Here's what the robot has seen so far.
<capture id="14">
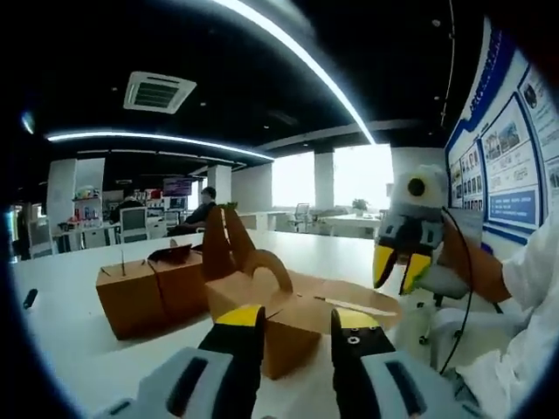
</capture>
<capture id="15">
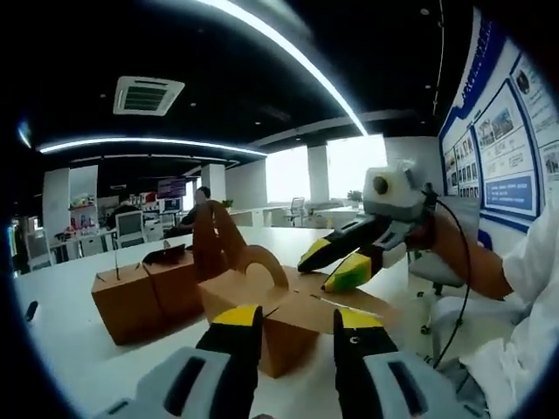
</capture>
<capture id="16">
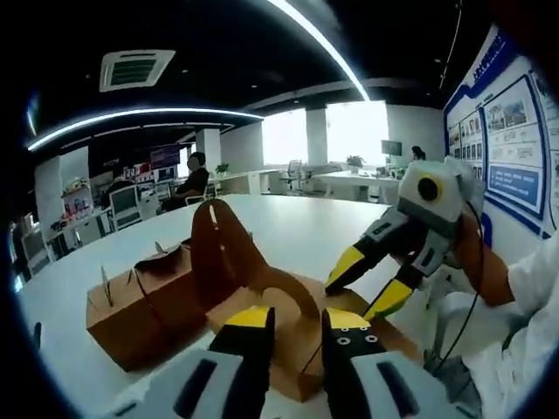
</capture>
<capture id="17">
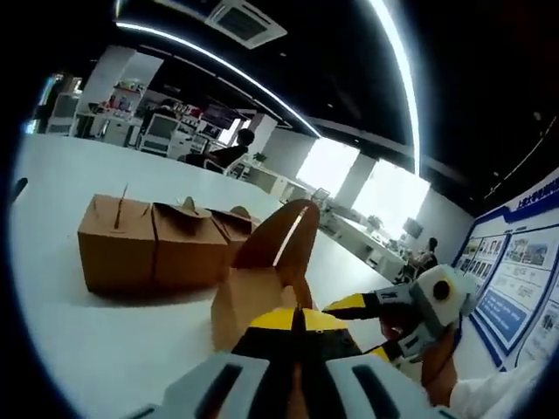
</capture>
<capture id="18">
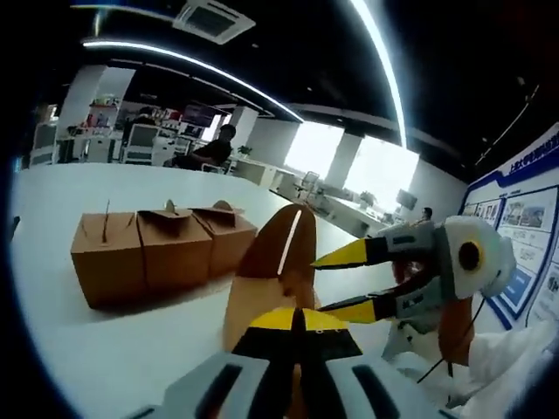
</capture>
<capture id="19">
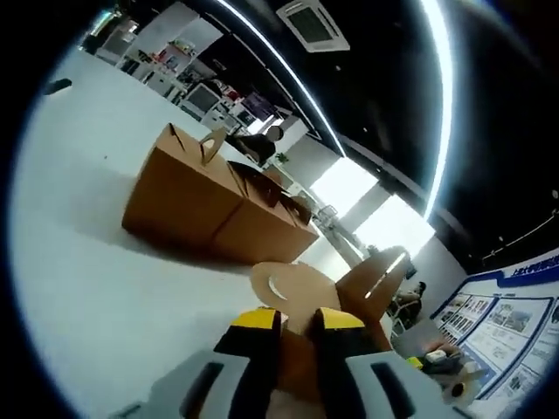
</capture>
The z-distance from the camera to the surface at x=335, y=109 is 11.3 feet.
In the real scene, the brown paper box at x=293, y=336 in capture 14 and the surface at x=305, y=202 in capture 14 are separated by 16.4 feet, point to point.
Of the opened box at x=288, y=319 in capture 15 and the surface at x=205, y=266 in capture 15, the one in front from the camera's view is the opened box at x=288, y=319 in capture 15.
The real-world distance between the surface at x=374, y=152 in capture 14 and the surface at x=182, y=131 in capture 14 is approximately 14.9 feet.
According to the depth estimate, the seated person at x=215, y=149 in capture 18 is 6.9 feet from the camera.
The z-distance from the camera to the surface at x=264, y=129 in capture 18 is 18.1 feet.
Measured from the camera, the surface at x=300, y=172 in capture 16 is 15.1 feet away.
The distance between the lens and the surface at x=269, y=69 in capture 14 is 5.9 feet.
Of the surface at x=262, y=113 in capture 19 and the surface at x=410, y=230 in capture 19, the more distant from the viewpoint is the surface at x=410, y=230 in capture 19.
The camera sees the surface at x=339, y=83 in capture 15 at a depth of 7.1 feet.
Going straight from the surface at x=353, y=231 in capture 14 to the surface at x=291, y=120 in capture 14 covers 8.5 feet.
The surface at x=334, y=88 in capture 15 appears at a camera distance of 6.8 feet.
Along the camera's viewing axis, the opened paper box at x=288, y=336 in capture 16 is 0.4 feet out.
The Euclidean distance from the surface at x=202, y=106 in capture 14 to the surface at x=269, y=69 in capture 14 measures 4.5 feet.
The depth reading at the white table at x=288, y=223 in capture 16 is 2.0 feet.
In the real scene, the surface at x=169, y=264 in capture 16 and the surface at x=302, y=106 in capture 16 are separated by 16.7 feet, point to point.
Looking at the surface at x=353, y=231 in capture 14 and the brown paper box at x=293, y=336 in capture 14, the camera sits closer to the brown paper box at x=293, y=336 in capture 14.
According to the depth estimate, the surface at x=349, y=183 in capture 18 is 14.4 feet from the camera.
